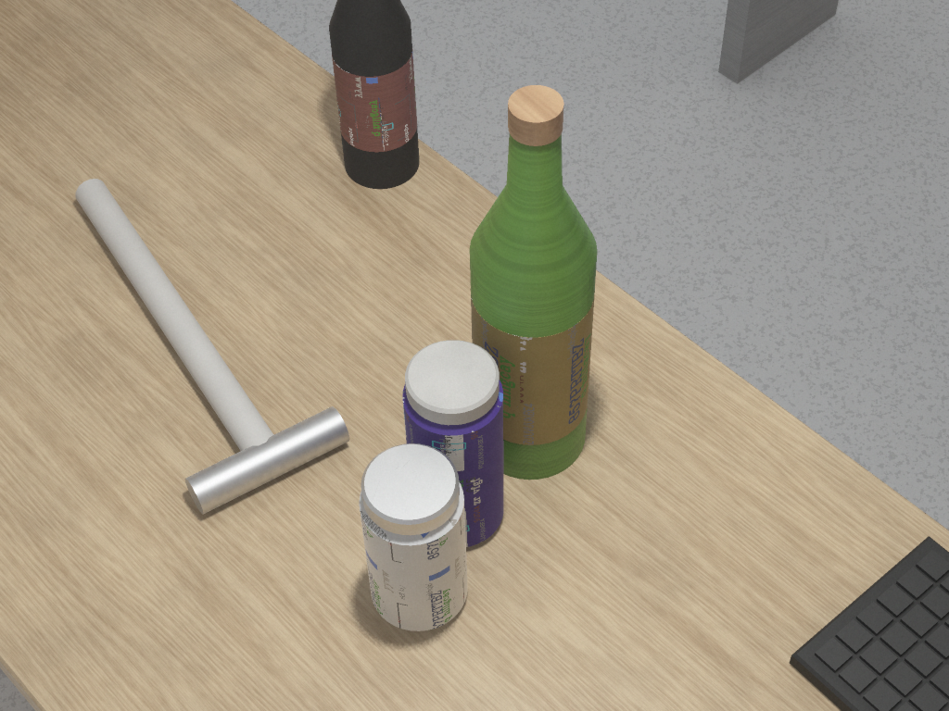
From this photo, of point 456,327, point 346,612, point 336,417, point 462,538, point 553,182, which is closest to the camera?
point 553,182

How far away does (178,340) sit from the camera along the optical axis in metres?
1.091

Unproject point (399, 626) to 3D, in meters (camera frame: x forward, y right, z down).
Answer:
(0.960, -0.046, 0.169)

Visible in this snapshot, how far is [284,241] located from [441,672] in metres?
0.387

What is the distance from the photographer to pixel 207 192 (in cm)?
121.6

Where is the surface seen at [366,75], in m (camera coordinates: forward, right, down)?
(1.124, -0.079, -0.204)

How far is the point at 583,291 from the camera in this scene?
0.909 metres

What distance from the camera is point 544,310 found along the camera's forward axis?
903 mm

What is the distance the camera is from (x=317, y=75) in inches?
51.24

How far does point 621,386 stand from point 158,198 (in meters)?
0.401

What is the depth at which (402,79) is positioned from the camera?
114.0 cm

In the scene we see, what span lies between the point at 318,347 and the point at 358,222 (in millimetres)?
127

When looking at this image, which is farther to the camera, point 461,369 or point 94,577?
point 94,577

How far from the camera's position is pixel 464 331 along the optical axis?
3.677 feet

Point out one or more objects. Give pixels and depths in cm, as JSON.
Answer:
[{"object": "jar", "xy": [461, 424], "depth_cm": 90.2}, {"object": "hammer", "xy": [209, 371], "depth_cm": 106.9}]

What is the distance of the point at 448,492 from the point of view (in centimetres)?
88.1

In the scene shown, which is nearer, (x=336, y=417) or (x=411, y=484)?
(x=411, y=484)

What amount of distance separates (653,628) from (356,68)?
456mm
